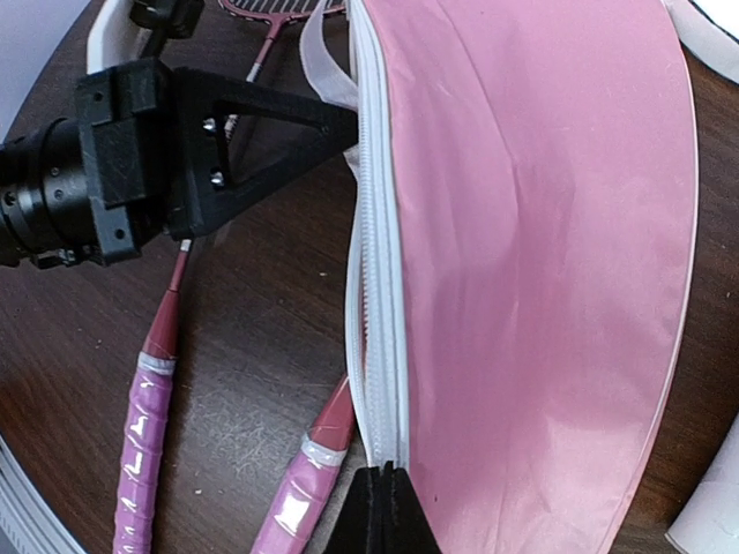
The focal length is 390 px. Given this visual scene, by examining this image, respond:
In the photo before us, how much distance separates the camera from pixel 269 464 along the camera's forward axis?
199mm

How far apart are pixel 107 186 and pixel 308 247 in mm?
124

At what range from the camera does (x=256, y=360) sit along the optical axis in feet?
0.693

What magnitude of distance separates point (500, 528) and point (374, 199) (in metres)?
0.174

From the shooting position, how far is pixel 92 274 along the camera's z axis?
251mm

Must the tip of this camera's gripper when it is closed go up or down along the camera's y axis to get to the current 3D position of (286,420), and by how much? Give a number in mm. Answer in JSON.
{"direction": "down", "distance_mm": 26}

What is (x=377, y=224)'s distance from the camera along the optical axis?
10.2 centimetres

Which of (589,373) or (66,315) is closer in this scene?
(589,373)

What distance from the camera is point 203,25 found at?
0.274 metres

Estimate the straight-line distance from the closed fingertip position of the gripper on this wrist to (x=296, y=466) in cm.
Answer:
10.5

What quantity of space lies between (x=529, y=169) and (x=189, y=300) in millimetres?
213

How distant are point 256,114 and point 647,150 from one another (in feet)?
0.676

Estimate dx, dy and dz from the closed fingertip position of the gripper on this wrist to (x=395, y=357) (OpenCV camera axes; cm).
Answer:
(0.4, -3.4, 0.6)

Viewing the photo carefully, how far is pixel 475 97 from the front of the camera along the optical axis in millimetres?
189

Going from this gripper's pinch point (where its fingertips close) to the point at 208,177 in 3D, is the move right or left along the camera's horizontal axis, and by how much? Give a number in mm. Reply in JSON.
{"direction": "left", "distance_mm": 63}

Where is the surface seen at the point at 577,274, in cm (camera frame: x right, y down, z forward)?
(10.3, 0.0, 18.1)

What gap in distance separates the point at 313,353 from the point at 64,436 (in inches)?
9.76

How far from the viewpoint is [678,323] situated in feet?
0.545

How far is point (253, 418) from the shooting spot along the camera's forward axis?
0.206 metres

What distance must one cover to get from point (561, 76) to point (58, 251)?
0.276 meters

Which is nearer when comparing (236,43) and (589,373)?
(589,373)

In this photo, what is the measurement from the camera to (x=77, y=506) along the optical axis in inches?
8.82

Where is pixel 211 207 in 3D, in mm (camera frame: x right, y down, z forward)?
(-60, -25, 135)

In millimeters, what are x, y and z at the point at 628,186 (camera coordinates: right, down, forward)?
(139, -48, 180)

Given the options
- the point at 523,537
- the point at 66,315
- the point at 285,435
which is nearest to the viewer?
the point at 523,537

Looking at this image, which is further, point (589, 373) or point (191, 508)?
point (191, 508)

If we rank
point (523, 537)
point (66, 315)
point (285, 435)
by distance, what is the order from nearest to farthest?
1. point (523, 537)
2. point (285, 435)
3. point (66, 315)
